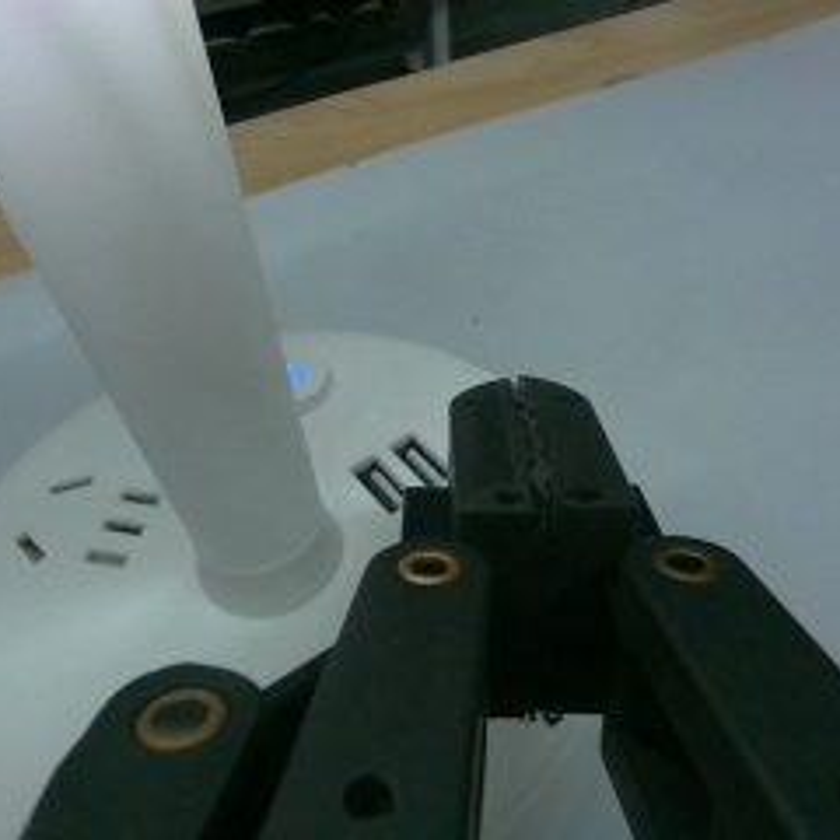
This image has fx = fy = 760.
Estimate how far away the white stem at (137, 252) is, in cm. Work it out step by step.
Physical size ~ 2.3 cm
Edges: (54, 301), (242, 192)
Size in the image = sqrt((242 - 54)**2 + (301 - 192)**2) = 217 px
Depth = focal length * physical size / size in the image = 760 * 2.3 / 217 = 8.1 cm
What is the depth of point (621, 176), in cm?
25.9
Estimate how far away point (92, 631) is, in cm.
12.1
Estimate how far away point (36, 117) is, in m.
0.06
